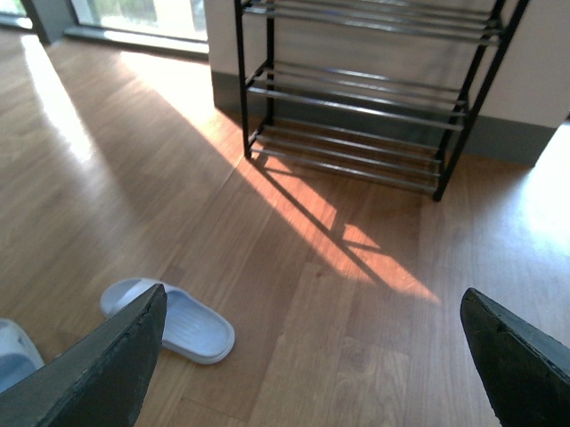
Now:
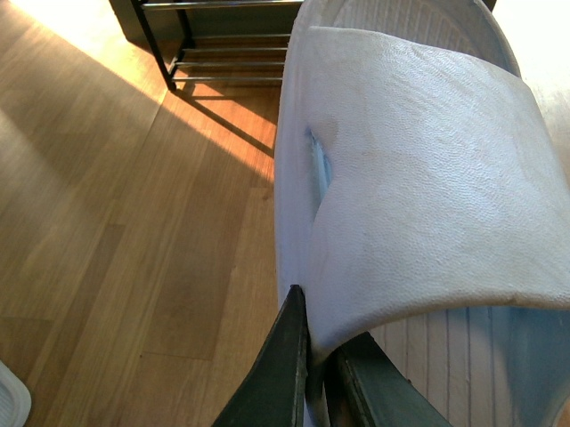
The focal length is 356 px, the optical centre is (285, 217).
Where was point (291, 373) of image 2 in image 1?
on the gripper
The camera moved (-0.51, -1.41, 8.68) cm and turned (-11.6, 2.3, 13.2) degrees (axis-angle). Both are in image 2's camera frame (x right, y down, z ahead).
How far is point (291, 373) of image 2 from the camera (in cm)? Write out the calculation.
Same point in image 1: it moves with the camera, so can't triangulate
Depth by eye ≈ 6.3 cm
